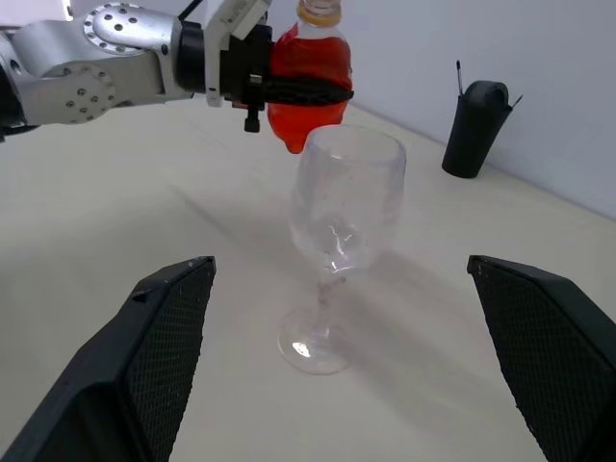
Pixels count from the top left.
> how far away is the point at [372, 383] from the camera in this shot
Somewhere near 29.7 cm.
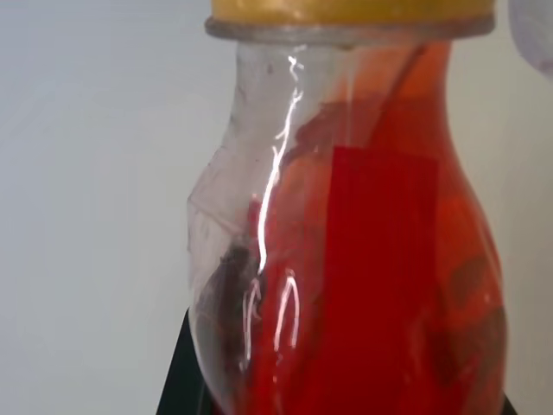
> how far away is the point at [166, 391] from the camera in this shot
Somewhere near 6.3 cm.
